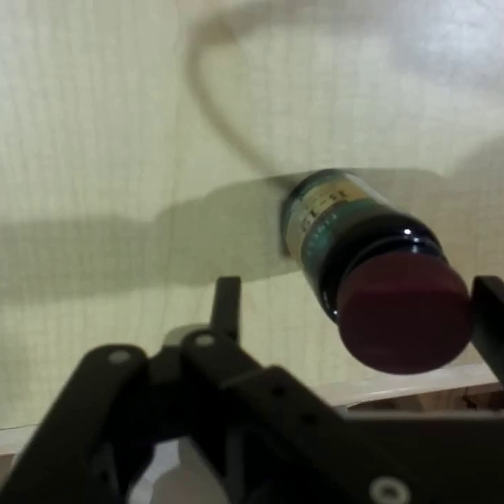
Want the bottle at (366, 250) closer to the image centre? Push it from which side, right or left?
right
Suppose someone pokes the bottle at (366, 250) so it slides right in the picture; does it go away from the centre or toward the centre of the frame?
away from the centre
